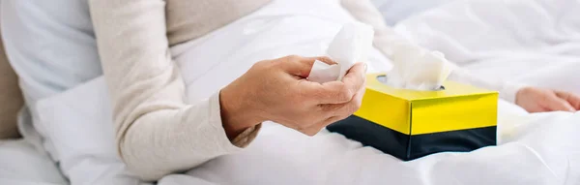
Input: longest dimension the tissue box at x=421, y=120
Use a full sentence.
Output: The longest visible dimension of the tissue box at x=421, y=120 is 21.6 centimetres.
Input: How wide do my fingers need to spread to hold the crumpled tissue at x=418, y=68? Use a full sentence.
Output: Measured across, the crumpled tissue at x=418, y=68 comes to 7.8 centimetres.
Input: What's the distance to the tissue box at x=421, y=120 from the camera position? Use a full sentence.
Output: The tissue box at x=421, y=120 appears at a camera distance of 108.2 centimetres.
